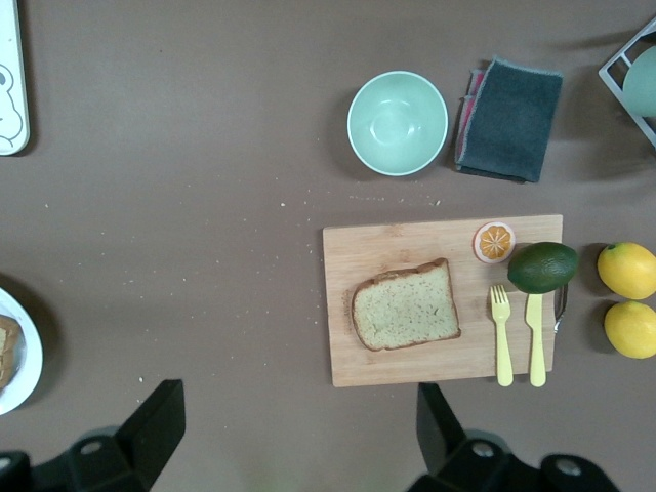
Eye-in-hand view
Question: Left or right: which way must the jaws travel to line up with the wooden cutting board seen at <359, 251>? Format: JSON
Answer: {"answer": "right"}

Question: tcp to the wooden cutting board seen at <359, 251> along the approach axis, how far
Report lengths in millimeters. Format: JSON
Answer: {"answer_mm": 380}

